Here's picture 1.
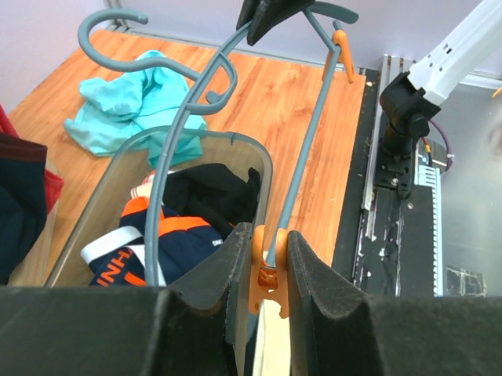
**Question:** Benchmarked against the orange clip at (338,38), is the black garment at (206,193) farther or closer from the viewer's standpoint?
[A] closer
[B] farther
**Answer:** B

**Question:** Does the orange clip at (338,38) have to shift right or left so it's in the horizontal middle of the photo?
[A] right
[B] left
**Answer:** B

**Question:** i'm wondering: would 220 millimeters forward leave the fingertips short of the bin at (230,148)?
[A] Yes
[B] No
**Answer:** A

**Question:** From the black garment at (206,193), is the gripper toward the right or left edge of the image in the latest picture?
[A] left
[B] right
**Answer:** B

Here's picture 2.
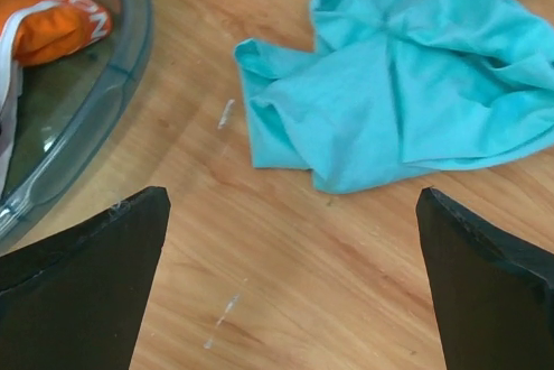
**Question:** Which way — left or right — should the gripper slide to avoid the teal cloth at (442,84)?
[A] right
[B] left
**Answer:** B

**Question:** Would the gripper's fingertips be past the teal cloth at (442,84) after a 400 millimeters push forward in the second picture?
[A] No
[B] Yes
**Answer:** B

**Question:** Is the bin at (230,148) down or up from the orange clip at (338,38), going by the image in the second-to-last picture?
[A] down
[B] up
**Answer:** A

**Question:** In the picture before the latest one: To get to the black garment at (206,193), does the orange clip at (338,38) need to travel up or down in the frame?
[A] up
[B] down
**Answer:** B

